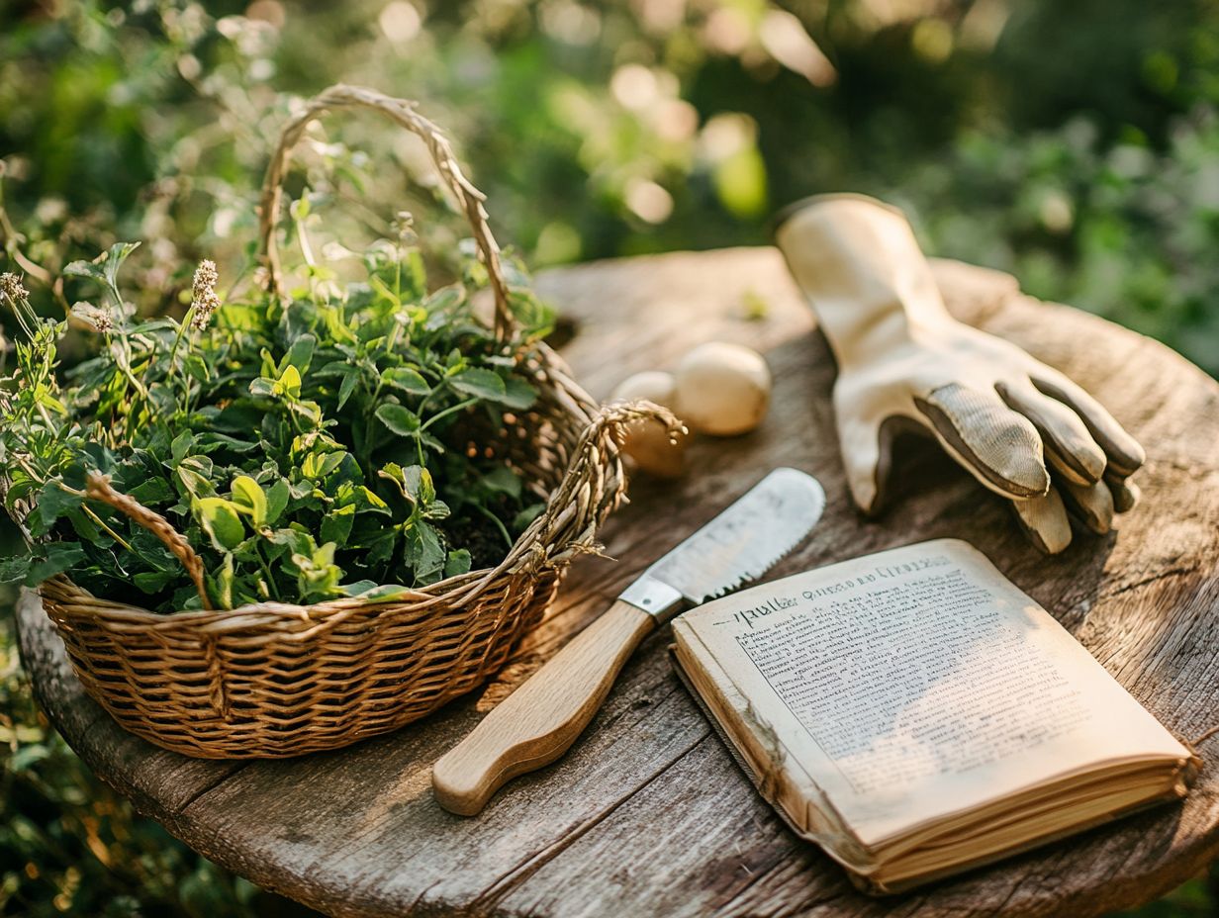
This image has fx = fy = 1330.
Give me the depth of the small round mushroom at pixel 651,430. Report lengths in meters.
approx. 0.702 m
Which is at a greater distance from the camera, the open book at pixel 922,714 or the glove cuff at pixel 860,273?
the glove cuff
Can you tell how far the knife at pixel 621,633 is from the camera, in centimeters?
approx. 60.2 cm
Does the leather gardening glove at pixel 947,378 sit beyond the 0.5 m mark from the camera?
yes
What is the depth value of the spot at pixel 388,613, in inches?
approx. 20.8 in
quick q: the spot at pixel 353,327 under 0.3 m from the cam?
no
